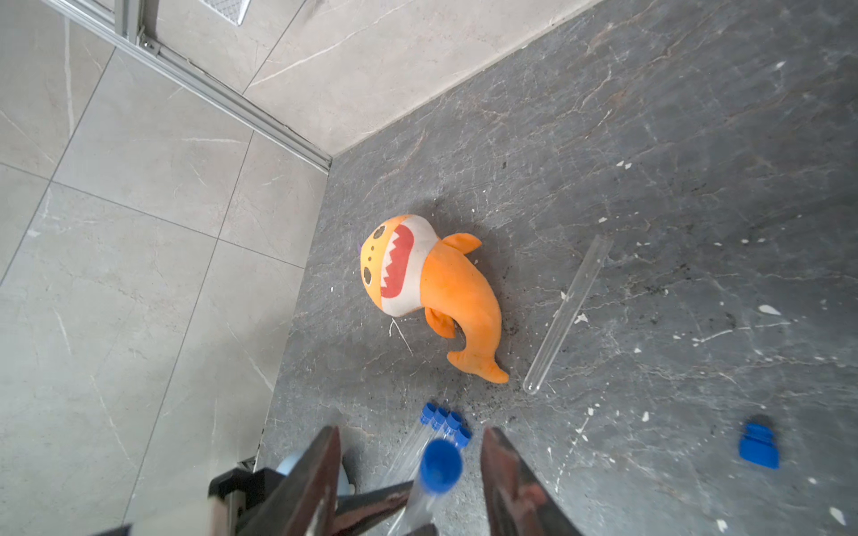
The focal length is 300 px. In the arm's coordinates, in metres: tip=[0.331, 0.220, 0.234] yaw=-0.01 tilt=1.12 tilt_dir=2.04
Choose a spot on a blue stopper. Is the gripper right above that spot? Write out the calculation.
Blue stopper: pixel (442, 458)
Going straight down, the gripper lands at: (604, 436)
Gap right in the image ~ -0.009 m
Gap up in the image ~ -0.007 m
Image right, in the arm's axes = (cos(yaw), sin(yaw)) = (cos(-0.01), sin(-0.01)) = (1.000, -0.010)
Image up, in the arm's axes = (-sin(yaw), cos(yaw)) = (0.010, 1.000)
Move = gap right * image right + gap up * image up = -0.009 * (1.000, -0.010) + (-0.007) * (0.010, 1.000) = (-0.009, -0.007) m
Target = tip + move = (0.331, 0.220) + (-0.009, -0.007) = (0.322, 0.213) m
Distance to move = sqrt((-0.009)**2 + (-0.007)**2) = 0.011 m
Lined up (within 0.02 m)? 0.011 < 0.02, so yes
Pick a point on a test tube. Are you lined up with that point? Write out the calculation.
Test tube: pixel (594, 259)
Going straight down, the gripper lands at: (604, 436)
Gap right in the image ~ 0.027 m, after correcting for the viewing angle (in raw pixels, the point is left of the landing spot)
Gap up in the image ~ 0.134 m
Image right, in the arm's axes = (cos(yaw), sin(yaw)) = (cos(-0.01), sin(-0.01)) = (1.000, -0.010)
Image up, in the arm's axes = (-sin(yaw), cos(yaw)) = (0.010, 1.000)
Move = gap right * image right + gap up * image up = 0.027 * (1.000, -0.010) + 0.134 * (0.010, 1.000) = (0.028, 0.134) m
Target = tip + move = (0.331, 0.220) + (0.028, 0.134) = (0.359, 0.354) m
Distance to move = sqrt(0.028**2 + 0.134**2) = 0.137 m
Lined up (within 0.02 m)? 0.137 >= 0.02, so no
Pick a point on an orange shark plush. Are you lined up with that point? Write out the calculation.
Orange shark plush: pixel (418, 272)
Going straight down, the gripper lands at: (604, 436)
Gap right in the image ~ -0.127 m
Gap up in the image ~ 0.147 m
Image right, in the arm's axes = (cos(yaw), sin(yaw)) = (cos(-0.01), sin(-0.01)) = (1.000, -0.010)
Image up, in the arm's axes = (-sin(yaw), cos(yaw)) = (0.010, 1.000)
Move = gap right * image right + gap up * image up = -0.127 * (1.000, -0.010) + 0.147 * (0.010, 1.000) = (-0.126, 0.148) m
Target = tip + move = (0.331, 0.220) + (-0.126, 0.148) = (0.205, 0.368) m
Distance to move = sqrt((-0.126)**2 + 0.148**2) = 0.194 m
Lined up (within 0.02 m)? 0.194 >= 0.02, so no
